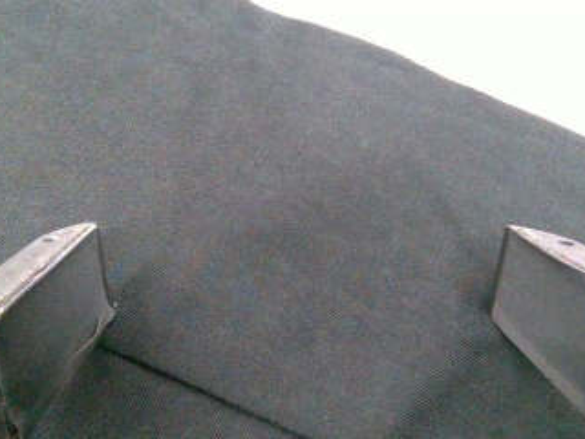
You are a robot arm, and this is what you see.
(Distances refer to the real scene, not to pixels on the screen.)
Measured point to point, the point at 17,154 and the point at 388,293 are 11.7 cm apart.
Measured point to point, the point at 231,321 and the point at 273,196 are 4.1 cm apart.
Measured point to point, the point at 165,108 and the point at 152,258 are 6.0 cm apart.
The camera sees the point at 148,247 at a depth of 10.2 cm.
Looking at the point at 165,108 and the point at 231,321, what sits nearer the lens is the point at 231,321.
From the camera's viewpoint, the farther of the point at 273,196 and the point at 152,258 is the point at 273,196.
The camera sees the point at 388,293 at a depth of 10.7 cm.
